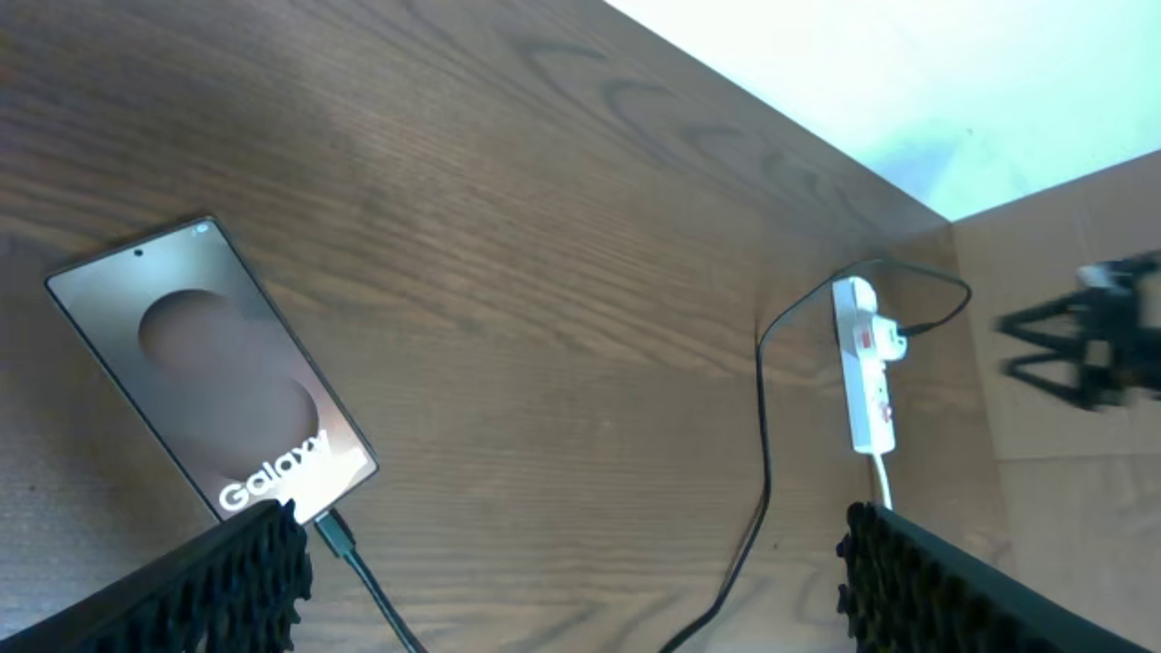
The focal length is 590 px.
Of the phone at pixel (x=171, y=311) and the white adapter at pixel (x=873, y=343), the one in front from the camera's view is the phone.
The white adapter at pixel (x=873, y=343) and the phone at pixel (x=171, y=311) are 64.1 centimeters apart.
